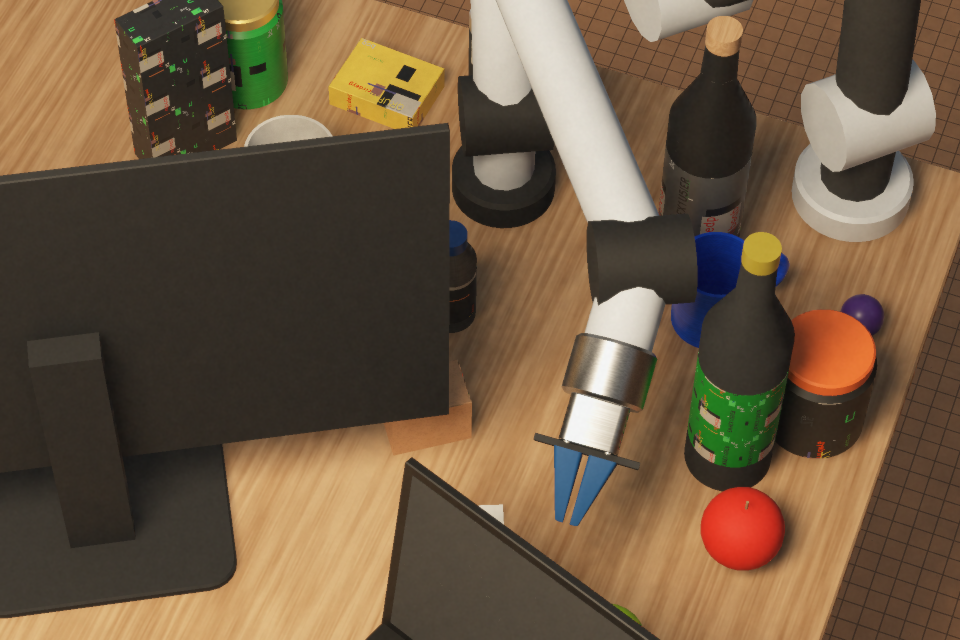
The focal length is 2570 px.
camera to the bottle at [710, 139] distance pls
[1] 2.20 m
[2] 3.72 m
[3] 1.30 m
1
Need depth of the ball at [865, 311] from the camera.
[1] 4.14 m
[2] 1.27 m
[3] 0.71 m
[4] 2.29 m
4
Checking: how far is the spot at [862, 37] from my camera right now?
[1] 7.89 m
[2] 5.16 m
[3] 3.38 m
[4] 2.21 m
4
